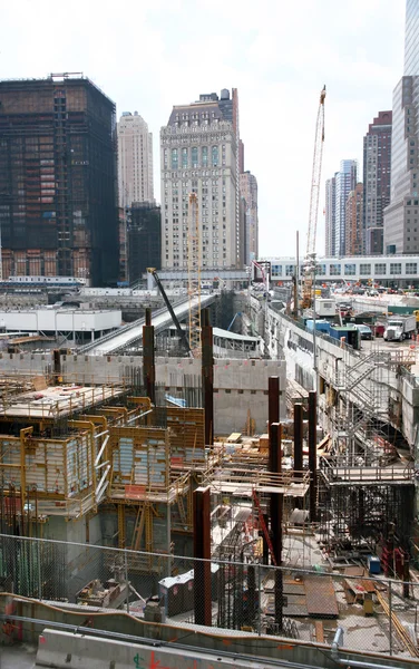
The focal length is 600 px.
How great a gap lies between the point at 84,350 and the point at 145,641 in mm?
43531

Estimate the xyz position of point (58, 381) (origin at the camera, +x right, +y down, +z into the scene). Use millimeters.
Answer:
(-6927, 2173, 27391)

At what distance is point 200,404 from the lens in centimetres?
3731

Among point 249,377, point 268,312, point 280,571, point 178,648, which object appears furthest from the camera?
point 268,312

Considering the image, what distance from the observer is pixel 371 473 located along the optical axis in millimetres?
21797

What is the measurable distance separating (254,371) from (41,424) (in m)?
22.4

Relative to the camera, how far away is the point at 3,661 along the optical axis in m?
9.84

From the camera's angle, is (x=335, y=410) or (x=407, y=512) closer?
(x=407, y=512)

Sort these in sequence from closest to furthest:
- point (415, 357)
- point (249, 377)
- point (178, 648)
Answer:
point (178, 648), point (415, 357), point (249, 377)

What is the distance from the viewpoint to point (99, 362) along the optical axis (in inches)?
1626

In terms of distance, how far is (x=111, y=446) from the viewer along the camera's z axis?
717 inches

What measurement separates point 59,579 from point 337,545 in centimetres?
986

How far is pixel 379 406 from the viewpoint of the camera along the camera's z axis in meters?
26.7

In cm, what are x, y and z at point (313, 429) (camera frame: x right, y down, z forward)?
(400, 366, 2292)

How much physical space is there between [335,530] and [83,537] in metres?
9.38

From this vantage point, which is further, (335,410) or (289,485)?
(335,410)

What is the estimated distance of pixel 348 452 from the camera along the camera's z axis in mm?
26234

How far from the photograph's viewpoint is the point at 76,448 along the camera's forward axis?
16422 millimetres

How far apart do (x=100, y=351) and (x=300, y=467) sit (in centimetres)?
3158

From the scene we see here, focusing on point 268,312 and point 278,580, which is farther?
point 268,312

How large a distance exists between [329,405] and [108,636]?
2776 centimetres

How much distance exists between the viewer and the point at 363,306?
2739 inches

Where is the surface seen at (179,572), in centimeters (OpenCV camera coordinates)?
(-90, 728, 1828)
